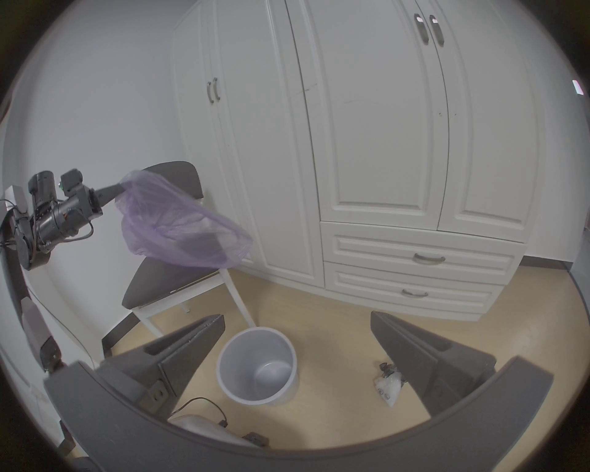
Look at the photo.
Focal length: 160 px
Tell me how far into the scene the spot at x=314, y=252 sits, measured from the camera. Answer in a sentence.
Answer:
The estimated depth of the spot at x=314, y=252 from the camera is 67.5 centimetres.
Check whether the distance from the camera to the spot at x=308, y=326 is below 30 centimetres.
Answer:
No.
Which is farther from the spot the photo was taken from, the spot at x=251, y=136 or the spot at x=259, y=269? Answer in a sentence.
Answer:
Between the spot at x=251, y=136 and the spot at x=259, y=269, the one lying at greater depth is the spot at x=259, y=269.
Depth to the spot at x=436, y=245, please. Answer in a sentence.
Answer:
The camera is separated from the spot at x=436, y=245 by 40.7 centimetres.
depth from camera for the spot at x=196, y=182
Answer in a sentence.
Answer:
The picture puts the spot at x=196, y=182 at a depth of 64.3 centimetres.
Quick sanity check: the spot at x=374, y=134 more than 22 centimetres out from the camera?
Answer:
Yes.
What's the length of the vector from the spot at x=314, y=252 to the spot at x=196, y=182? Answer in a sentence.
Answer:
In the real scene, the spot at x=314, y=252 and the spot at x=196, y=182 are separated by 62.5 centimetres, point to point.
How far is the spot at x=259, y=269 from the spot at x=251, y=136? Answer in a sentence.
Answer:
The 3D distance between the spot at x=259, y=269 and the spot at x=251, y=136 comes to 71.5 centimetres.
